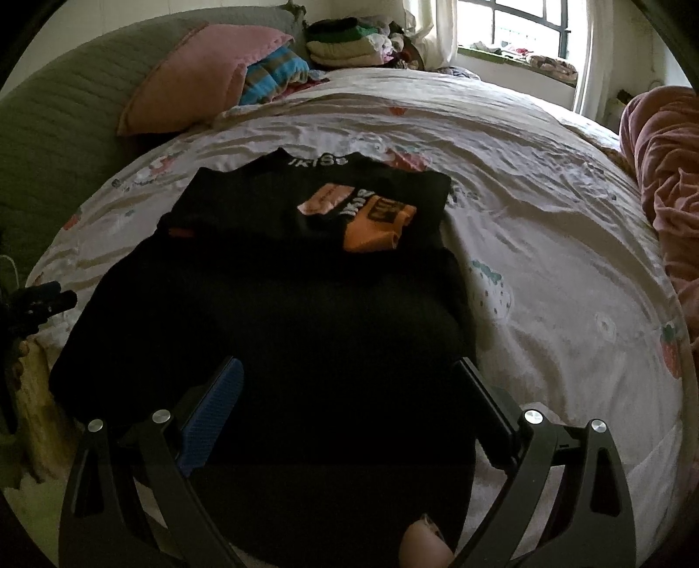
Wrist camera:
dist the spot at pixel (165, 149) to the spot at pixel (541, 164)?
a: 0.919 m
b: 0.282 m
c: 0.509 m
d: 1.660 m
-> a: 0.919 m
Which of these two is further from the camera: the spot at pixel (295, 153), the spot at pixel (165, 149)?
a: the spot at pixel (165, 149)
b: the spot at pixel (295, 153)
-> a: the spot at pixel (165, 149)
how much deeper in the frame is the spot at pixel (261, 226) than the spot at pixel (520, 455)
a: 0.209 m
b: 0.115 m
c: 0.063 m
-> a: 0.209 m
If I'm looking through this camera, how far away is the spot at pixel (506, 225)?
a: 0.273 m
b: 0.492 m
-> a: 0.273 m
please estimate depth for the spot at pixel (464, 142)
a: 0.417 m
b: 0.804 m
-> a: 0.417 m
